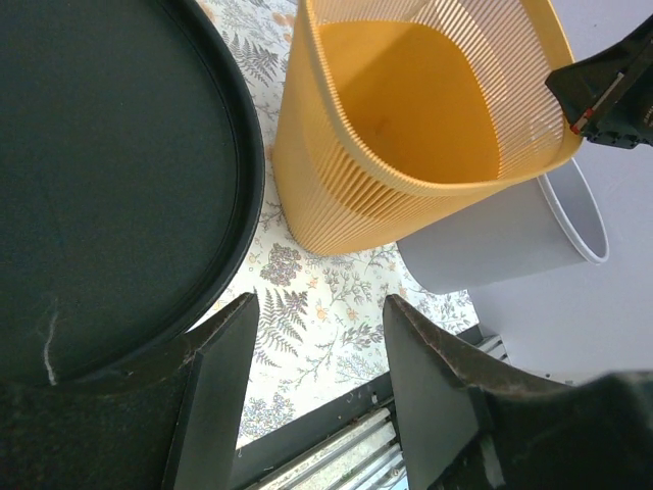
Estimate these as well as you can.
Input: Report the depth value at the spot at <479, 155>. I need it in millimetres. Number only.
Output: 455
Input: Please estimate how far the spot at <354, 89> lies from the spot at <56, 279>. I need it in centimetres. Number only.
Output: 45.7
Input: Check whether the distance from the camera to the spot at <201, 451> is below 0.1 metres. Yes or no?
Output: Yes.
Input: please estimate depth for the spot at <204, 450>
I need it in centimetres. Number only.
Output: 8.8
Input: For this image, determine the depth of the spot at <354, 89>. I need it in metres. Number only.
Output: 0.514
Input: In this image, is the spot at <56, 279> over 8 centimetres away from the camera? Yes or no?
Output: Yes.
